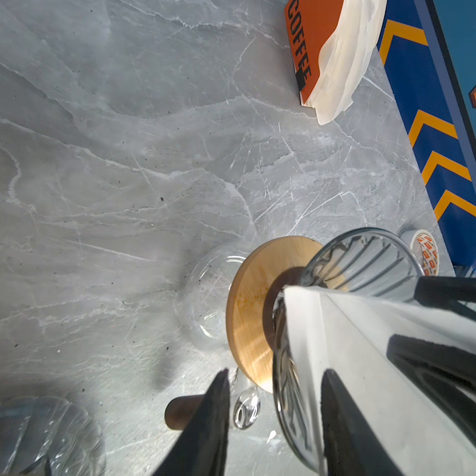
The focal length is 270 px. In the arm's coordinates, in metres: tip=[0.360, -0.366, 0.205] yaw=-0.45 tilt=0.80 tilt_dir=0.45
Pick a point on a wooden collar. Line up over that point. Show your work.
Wooden collar: pixel (248, 313)
Where the gripper would land: (166, 316)
Gap right in the picture ~ 0.023 m
Gap up in the picture ~ 0.014 m
Picture right, in the arm's axes = (cos(yaw), sin(yaw)) = (cos(-0.45), sin(-0.45)) = (0.900, -0.435)
Picture up, in the arm's axes = (-sin(yaw), cos(yaw)) = (0.435, 0.900)
Move = gap right * picture right + gap up * picture up = 0.023 * (0.900, -0.435) + 0.014 * (0.435, 0.900) = (0.027, 0.003) m
Target = tip + move = (0.360, -0.366) + (0.027, 0.003) = (0.387, -0.363) m
Distance to move = sqrt(0.027**2 + 0.003**2) = 0.027 m
Lined up before moving (within 0.02 m)? 0.027 >= 0.02, so no
